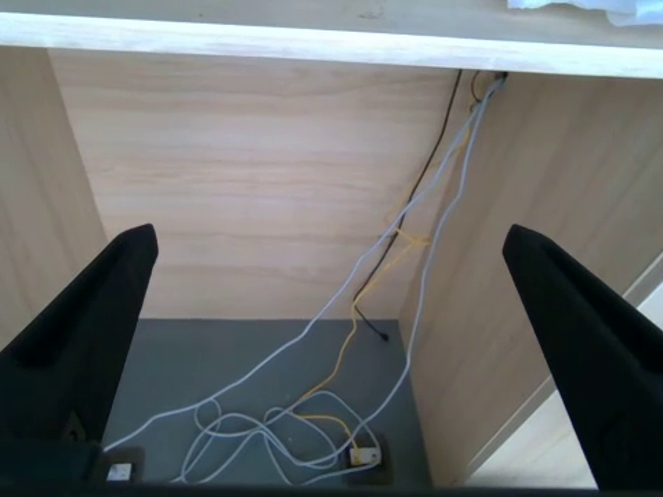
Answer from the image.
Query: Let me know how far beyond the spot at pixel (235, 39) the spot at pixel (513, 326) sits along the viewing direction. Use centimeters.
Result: Depth-wise, the spot at pixel (513, 326) exceeds the spot at pixel (235, 39) by 48.4 centimetres.
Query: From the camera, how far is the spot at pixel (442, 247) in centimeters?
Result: The spot at pixel (442, 247) is at a depth of 101.5 centimetres.
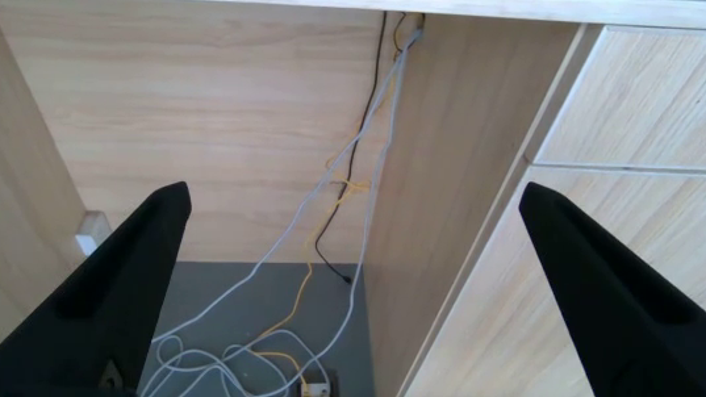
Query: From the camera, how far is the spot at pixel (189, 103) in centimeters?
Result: The spot at pixel (189, 103) is at a depth of 90.4 centimetres.
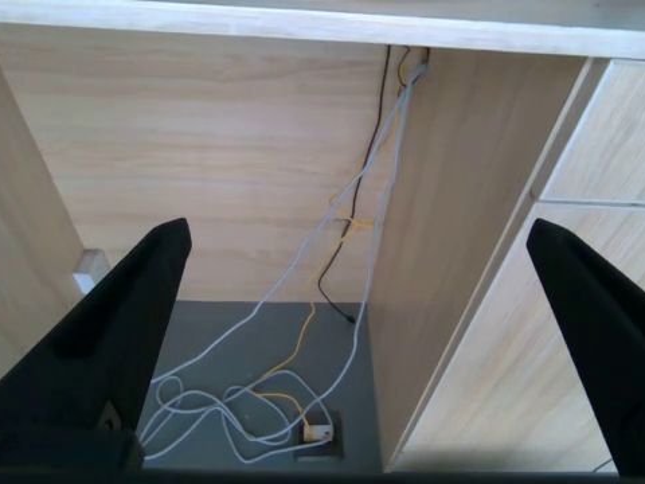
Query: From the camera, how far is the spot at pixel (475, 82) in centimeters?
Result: The spot at pixel (475, 82) is at a depth of 54.6 centimetres.
